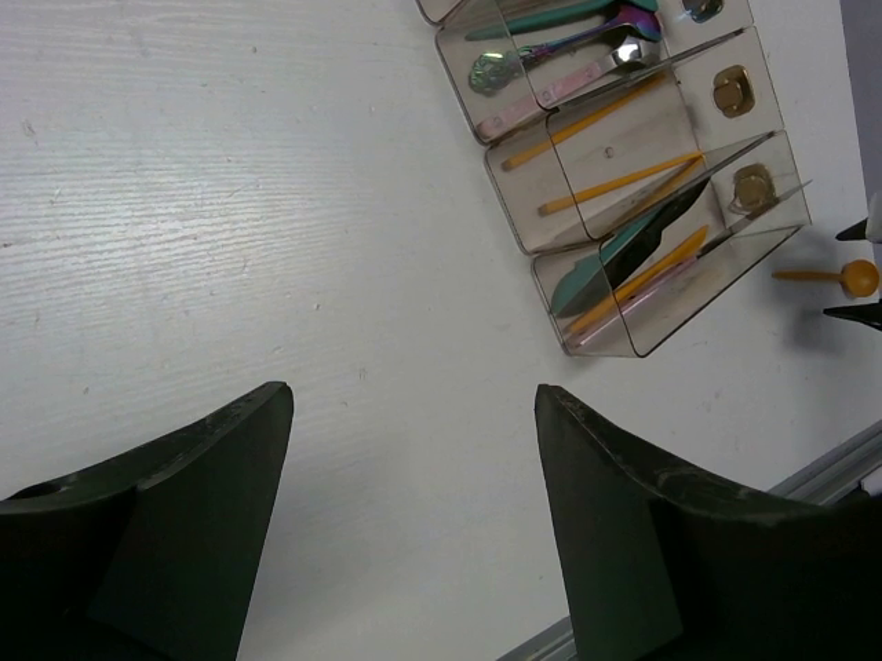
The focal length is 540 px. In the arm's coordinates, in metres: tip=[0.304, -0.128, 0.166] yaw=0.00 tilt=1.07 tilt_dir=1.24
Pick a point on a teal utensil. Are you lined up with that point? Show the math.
Teal utensil: at (534, 21)
Spot straight below the gripper: (271, 390)
Offset right in the picture ≈ 0.165 m
Offset up in the picture ≈ 0.253 m
Picture right, in the arm's axes = (cos(yaw), sin(yaw)) = (cos(0.00), sin(0.00)) = (1.000, 0.000)
Picture up, in the arm's axes = (-sin(yaw), cos(yaw)) = (0.000, 1.000)
Move = offset right × picture right + offset up × picture up = 0.165 × (1.000, 0.000) + 0.253 × (0.000, 1.000) = (0.165, 0.253) m
Target = tip + move = (0.304, -0.128) + (0.165, 0.253) = (0.469, 0.125) m
Distance to move = √(0.165² + 0.253²) = 0.302 m
Lined up (within 0.02 m)? 0.302 ≥ 0.02, so no
